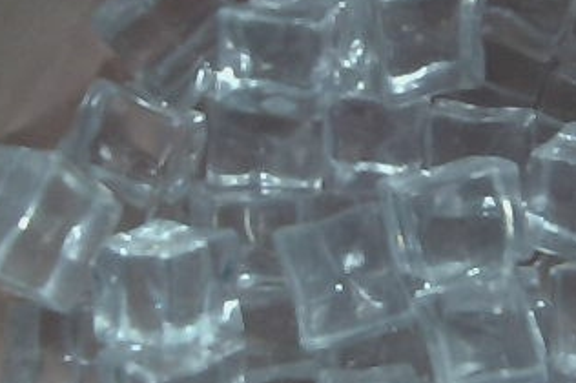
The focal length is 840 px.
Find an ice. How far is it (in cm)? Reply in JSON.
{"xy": [35, 217], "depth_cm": 16.6}
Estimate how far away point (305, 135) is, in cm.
17.1
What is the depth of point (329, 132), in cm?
17.1
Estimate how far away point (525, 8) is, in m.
0.17
